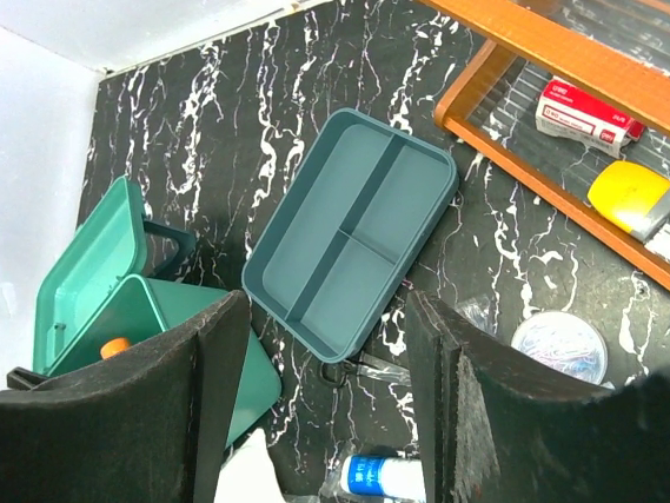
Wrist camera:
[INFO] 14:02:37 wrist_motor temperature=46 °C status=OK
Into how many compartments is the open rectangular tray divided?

The tray is divided into three compartments.

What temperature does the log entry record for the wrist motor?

The log entry records a wrist motor temperature of 46 °C.

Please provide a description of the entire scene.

A divided grey-green tray lies empty near the centre of a black surface with white marbling. A green container with an open lid stands on the left, while a wooden frame on the upper right surrounds a red and white box and a yellow and grey object. Two dark gripper fingers extend into the lower part of the view, near a blue and white cylindrical item and a round, clear or whitish object.

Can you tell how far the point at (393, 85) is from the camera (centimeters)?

46.7 centimetres

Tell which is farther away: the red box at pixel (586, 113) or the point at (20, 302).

the point at (20, 302)

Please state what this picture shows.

The picture shows a black gripper above a dark marbled surface that holds a grey-green divided tray, a green bin, a wooden frame and several small items.

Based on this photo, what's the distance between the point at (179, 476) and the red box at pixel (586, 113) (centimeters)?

34.8 centimetres

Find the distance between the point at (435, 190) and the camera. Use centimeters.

42.0 centimetres

